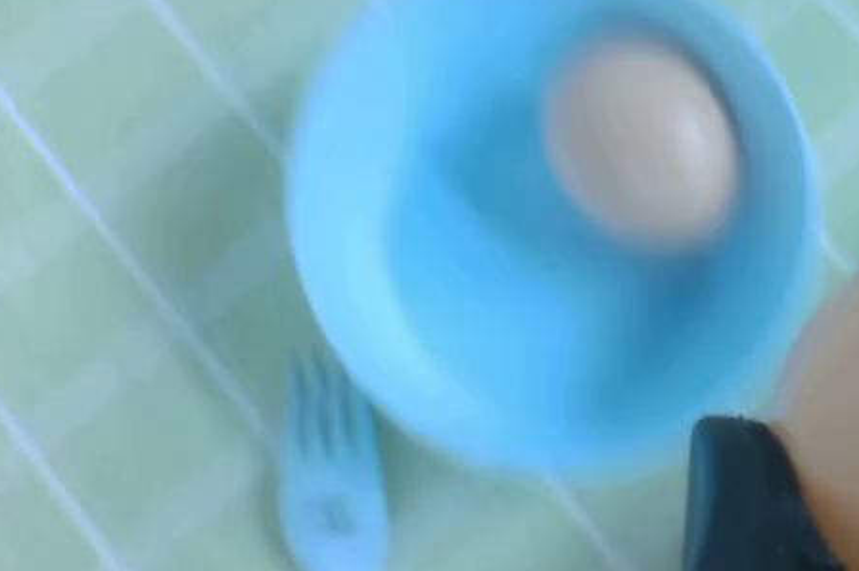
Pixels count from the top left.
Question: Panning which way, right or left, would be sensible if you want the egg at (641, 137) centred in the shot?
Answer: right

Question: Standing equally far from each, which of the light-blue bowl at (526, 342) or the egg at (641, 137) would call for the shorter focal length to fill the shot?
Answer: the light-blue bowl

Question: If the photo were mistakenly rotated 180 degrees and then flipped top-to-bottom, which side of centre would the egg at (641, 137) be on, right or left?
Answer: left

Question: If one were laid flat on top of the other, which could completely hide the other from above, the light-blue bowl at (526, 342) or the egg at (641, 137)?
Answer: the light-blue bowl

